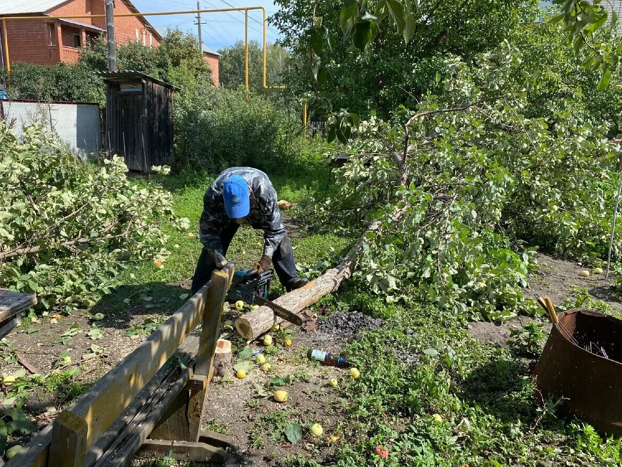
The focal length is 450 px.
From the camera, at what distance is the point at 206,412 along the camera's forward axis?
10.9 feet

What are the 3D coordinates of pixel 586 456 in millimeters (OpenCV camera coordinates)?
(1768, 1425, 2889)

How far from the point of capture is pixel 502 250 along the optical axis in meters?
4.79

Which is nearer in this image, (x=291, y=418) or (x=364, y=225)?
(x=291, y=418)

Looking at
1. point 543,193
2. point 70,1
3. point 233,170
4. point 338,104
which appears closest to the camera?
point 233,170

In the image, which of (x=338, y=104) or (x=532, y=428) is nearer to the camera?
(x=532, y=428)

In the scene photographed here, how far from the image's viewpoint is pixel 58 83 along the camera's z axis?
21226mm

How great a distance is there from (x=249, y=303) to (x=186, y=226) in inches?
81.2

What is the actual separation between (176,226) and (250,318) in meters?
2.69

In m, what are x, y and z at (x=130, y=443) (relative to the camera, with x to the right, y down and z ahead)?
(-0.92, 1.08, 2.31)

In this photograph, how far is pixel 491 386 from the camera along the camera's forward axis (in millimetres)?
3646

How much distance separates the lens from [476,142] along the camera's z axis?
7.11 m

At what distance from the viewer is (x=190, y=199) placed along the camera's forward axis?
9290 millimetres

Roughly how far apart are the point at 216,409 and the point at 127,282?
2.87 m

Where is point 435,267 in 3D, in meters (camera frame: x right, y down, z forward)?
(1.35, 0.37, 4.88)

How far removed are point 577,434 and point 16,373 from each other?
4.27 meters

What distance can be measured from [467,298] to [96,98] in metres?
17.5

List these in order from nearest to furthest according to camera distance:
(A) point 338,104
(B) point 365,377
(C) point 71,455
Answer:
(C) point 71,455 → (B) point 365,377 → (A) point 338,104

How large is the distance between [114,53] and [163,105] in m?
2.34

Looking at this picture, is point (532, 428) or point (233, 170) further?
point (233, 170)

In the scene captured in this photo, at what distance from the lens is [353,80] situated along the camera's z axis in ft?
34.8

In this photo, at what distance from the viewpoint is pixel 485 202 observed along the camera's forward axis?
5539 millimetres

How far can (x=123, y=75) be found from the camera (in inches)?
433
